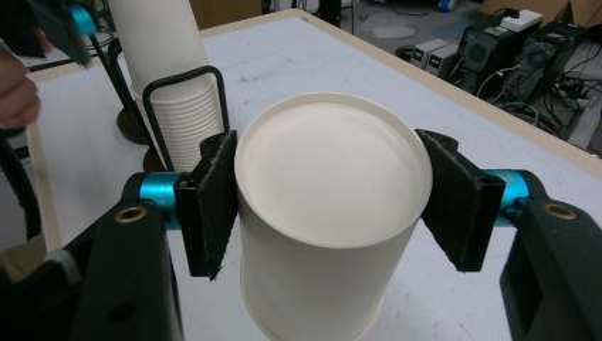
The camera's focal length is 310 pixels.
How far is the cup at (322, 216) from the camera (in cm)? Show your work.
Real size ≈ 5.1 cm
Opposite edges: (240, 216), (418, 216)
Size in pixels = 418 - 240 = 178 px
Distance from the camera = focal length * real size / size in pixels = 310 * 5.1 / 178 = 8.9 cm
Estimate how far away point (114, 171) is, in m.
0.348
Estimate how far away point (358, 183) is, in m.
0.092
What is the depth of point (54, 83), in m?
0.481
